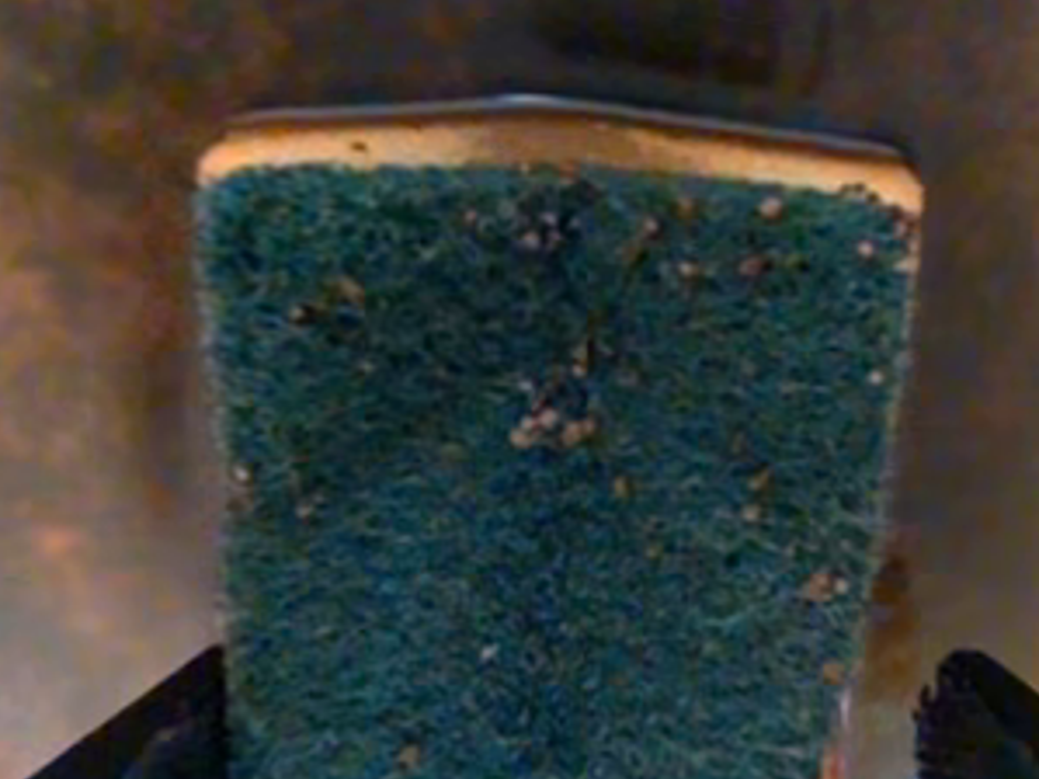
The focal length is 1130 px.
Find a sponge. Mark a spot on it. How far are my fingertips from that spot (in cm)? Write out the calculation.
Where the fingertips would meet: at (586, 712), depth ≈ 9.5 cm
Sponge: at (557, 485), depth ≈ 7.5 cm
Ahead = object depth − fingertip depth = 7.5 − 9.5 = -2.0 cm
Right of the fingertips ≈ -0.2 cm
Down from the fingertips ≈ -2.2 cm
Straight-line distance = √(ahead² + right² + down²) = √((-2.0)² + (-0.2)² + (-2.2)²) = 3.0 cm
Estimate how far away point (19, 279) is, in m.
0.103
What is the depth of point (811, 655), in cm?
7.8
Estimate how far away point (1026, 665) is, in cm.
11.0
